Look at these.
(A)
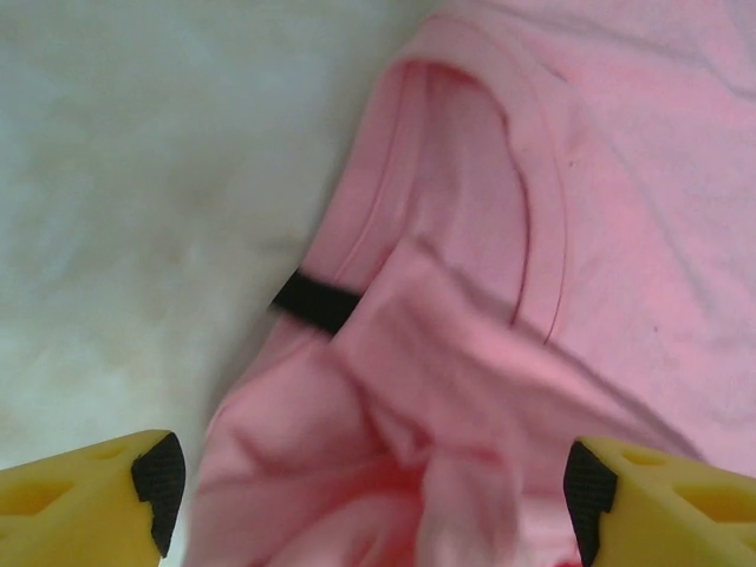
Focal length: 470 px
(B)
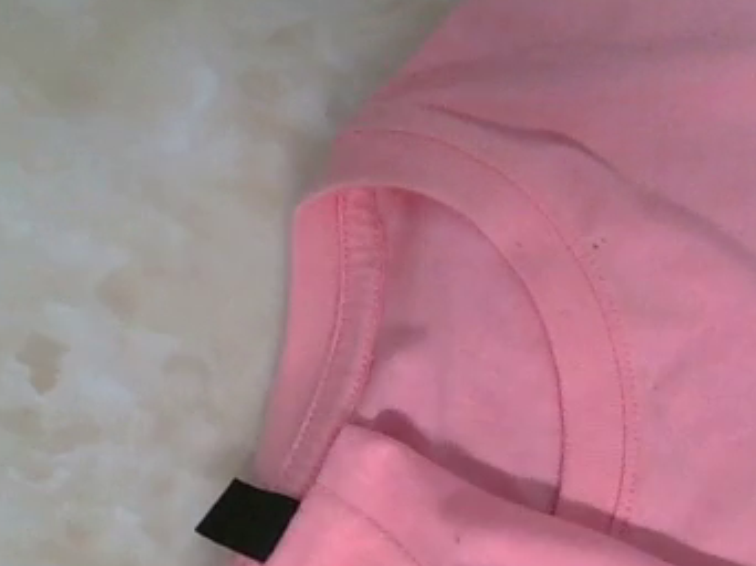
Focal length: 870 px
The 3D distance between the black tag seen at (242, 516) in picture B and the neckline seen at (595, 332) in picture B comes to 0.10 m.
